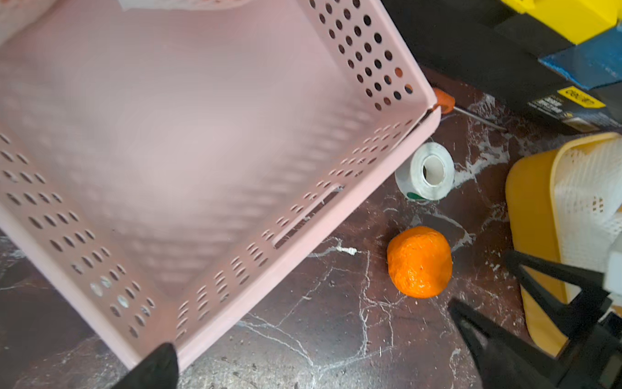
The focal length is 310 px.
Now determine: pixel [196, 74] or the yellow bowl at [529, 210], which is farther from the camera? yellow bowl at [529, 210]
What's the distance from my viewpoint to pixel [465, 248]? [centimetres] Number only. 34.2
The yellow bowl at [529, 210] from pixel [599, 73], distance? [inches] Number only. 5.6
